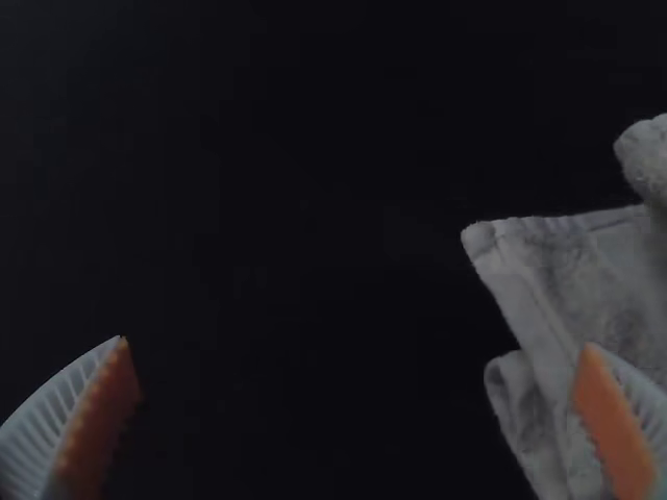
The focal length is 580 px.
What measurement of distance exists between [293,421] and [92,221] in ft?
0.361

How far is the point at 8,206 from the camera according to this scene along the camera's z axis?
0.657ft

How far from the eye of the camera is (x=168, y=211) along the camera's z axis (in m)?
0.211

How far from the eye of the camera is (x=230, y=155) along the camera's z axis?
0.226 meters

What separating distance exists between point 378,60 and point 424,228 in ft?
0.305

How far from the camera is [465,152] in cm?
24.5

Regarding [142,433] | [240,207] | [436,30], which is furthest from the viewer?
[436,30]

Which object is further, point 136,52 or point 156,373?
point 136,52

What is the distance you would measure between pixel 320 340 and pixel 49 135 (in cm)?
15.2

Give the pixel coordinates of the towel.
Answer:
[563,271]

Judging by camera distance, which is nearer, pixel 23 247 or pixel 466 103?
pixel 23 247

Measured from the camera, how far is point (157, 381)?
18.4 centimetres

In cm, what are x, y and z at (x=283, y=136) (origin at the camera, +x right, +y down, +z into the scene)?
(-3.1, -5.2, 23.5)

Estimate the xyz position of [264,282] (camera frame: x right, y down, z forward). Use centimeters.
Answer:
(-3.4, 0.8, 20.5)

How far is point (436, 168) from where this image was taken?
0.784ft

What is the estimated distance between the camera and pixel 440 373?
0.200 m

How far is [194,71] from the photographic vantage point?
24.4 cm
